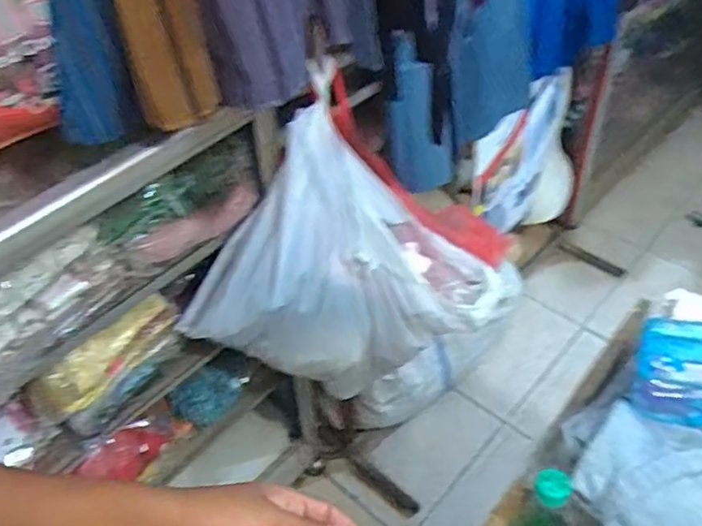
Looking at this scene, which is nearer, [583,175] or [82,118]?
[82,118]

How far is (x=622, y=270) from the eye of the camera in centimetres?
206.6

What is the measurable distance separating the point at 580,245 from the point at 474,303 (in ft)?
4.20

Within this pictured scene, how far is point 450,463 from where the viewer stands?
161.0cm

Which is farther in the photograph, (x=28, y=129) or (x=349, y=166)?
(x=349, y=166)

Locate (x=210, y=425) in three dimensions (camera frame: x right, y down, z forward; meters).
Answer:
(-0.265, 0.306, 1.208)

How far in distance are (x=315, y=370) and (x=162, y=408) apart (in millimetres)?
329

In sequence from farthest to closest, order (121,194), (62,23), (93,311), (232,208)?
(232,208) > (93,311) > (121,194) > (62,23)

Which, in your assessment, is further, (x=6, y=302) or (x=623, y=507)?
(x=6, y=302)

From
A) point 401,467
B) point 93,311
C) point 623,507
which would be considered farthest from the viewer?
point 401,467

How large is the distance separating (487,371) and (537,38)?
91.9 centimetres

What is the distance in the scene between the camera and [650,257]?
210.9 centimetres

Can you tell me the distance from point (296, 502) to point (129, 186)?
441 mm

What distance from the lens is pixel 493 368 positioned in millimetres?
1781

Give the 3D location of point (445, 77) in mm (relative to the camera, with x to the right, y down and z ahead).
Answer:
(145, -284, 994)

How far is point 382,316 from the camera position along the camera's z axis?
97.3 centimetres

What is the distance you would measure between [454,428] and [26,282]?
1.22m

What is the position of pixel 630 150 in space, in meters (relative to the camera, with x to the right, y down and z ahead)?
(0.979, -0.394, 2.288)

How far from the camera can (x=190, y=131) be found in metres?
0.78

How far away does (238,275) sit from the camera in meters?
0.94

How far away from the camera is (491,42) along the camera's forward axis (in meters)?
1.13

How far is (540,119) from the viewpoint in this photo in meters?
1.43

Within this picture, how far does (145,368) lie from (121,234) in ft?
0.83
